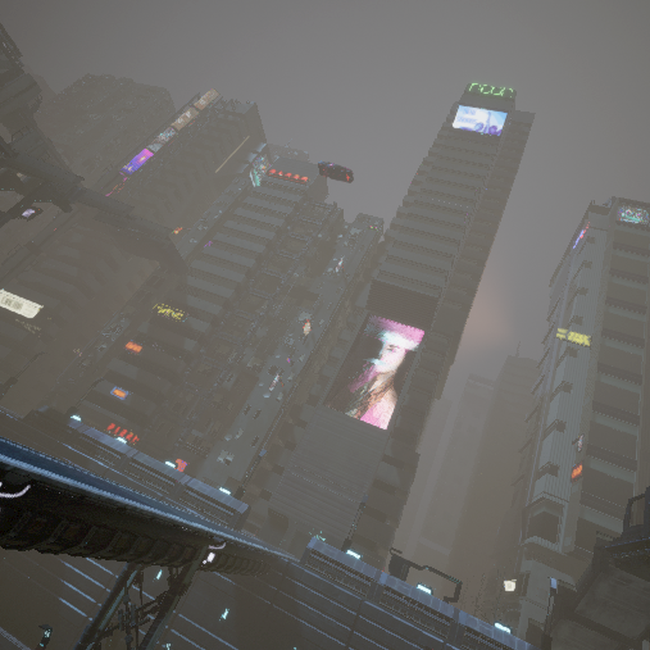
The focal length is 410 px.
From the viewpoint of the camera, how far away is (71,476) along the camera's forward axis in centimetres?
1237

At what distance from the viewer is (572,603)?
30.1 meters

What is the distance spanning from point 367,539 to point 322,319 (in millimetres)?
28013

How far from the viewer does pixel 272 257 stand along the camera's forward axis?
6388cm

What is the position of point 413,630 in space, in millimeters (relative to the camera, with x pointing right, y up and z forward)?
(6158, -20887, 28164)

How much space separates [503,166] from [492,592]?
233ft

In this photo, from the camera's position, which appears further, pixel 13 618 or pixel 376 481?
pixel 376 481

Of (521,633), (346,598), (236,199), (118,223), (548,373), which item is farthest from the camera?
(236,199)

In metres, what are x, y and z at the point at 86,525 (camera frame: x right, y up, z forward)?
(-6.92, -5.84, 12.78)

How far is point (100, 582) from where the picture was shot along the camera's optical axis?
3301 cm

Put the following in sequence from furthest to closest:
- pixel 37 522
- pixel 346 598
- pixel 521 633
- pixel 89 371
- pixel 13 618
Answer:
pixel 89 371 → pixel 521 633 → pixel 13 618 → pixel 346 598 → pixel 37 522

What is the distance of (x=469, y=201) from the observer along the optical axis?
201ft

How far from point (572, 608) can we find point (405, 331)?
47.1 meters

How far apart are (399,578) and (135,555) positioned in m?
23.7

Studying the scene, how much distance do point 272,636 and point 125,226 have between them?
1787 inches

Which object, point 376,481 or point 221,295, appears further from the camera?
point 221,295

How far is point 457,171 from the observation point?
214 ft

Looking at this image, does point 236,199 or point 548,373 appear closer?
point 548,373

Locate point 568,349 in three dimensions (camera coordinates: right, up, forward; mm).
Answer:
(36603, -3615, 58762)

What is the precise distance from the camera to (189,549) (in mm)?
18862

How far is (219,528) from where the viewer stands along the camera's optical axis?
23890 millimetres

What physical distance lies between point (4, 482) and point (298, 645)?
26.7 meters

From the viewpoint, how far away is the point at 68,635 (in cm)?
3149
